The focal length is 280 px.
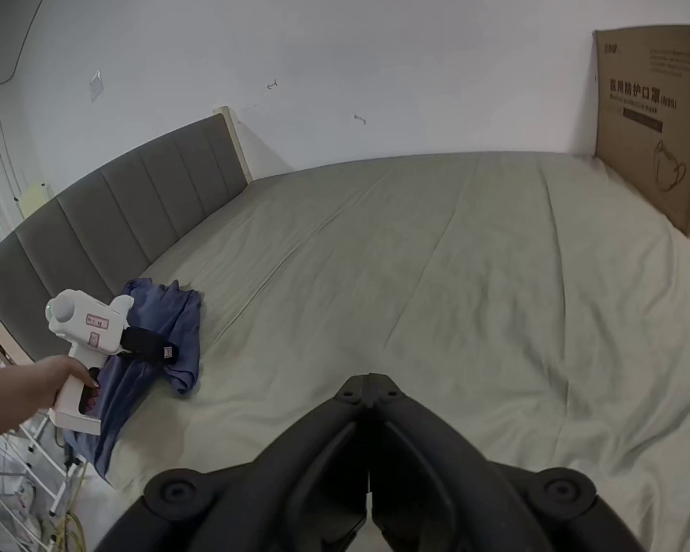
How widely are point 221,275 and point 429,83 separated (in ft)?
2.945

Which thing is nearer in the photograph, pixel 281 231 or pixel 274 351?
pixel 274 351

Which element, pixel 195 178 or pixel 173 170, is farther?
pixel 195 178

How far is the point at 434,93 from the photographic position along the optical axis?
0.803m

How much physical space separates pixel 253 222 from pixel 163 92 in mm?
1101

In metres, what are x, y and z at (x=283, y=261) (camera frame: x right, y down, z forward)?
(-0.125, -0.029, 0.555)

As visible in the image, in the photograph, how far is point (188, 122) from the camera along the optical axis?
3.742 ft

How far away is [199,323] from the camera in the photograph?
1.523 feet

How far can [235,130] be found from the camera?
1.108 m

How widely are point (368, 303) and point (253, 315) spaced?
0.629 feet

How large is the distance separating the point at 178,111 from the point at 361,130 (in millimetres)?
987

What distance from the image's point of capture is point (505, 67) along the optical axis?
0.655m

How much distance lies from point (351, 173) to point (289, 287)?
23.16 inches

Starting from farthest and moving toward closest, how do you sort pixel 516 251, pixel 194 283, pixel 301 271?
pixel 194 283 → pixel 301 271 → pixel 516 251

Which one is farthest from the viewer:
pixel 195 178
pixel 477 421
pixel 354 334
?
pixel 195 178

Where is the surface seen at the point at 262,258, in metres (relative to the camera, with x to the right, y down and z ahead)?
(-0.182, -0.038, 0.592)

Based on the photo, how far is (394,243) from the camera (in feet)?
1.684

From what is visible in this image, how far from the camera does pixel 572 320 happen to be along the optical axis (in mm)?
278

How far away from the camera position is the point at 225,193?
1.078 meters

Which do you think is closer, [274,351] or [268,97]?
[274,351]

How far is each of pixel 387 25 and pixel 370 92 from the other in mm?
266

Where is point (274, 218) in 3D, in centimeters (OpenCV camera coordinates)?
(-20.0, -15.8, 75.4)

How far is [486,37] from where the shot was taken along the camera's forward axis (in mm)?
611
